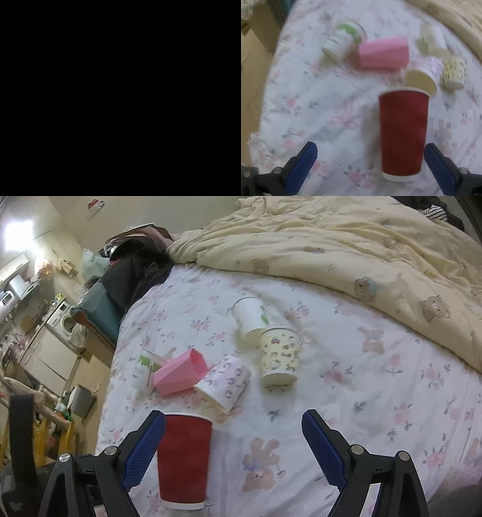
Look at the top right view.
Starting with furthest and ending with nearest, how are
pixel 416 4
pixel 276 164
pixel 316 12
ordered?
pixel 416 4 > pixel 316 12 > pixel 276 164

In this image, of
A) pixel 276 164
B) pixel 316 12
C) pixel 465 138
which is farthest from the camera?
pixel 316 12

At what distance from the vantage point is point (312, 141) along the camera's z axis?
198mm

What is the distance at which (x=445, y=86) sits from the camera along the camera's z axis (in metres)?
0.258

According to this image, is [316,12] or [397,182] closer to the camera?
[397,182]

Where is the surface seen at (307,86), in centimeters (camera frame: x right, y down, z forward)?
(-10.9, -2.5, 24.0)

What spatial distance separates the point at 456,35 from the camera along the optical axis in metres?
0.325

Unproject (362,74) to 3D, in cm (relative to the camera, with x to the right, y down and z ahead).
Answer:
(0.2, -4.7, 25.6)

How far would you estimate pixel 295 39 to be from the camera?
27.7cm

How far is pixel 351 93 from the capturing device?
0.785 feet

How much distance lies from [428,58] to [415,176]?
221mm

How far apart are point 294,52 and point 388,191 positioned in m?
0.352

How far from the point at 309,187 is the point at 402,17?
527mm

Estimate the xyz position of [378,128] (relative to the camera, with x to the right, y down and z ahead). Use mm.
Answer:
(31, 54, 219)

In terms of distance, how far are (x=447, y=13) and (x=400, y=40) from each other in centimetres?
32.2

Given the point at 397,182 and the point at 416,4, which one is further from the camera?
the point at 416,4

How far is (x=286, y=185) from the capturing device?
5.4 cm

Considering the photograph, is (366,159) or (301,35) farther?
(301,35)

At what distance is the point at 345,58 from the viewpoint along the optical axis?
0.831 ft

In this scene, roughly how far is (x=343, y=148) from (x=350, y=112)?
66mm

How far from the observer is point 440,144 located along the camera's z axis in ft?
0.665

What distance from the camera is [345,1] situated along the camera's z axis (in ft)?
1.211

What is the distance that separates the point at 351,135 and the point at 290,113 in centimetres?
12.3
